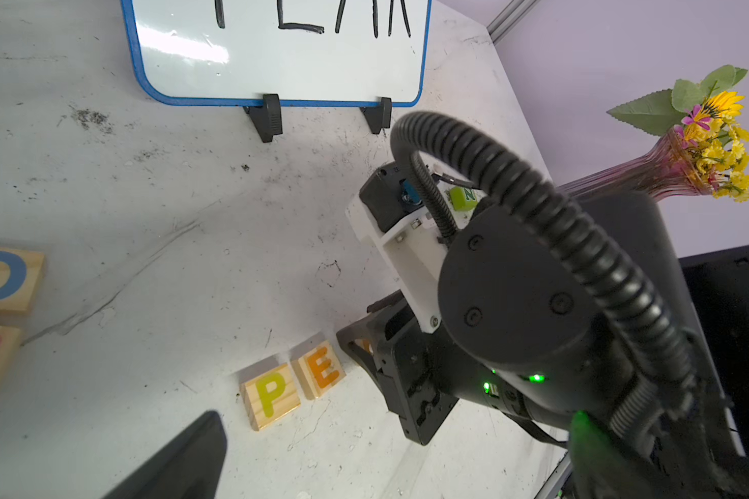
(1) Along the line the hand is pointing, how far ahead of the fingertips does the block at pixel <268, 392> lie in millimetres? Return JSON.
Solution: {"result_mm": 96}
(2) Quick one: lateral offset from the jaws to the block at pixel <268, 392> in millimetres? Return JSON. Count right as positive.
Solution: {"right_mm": -87}
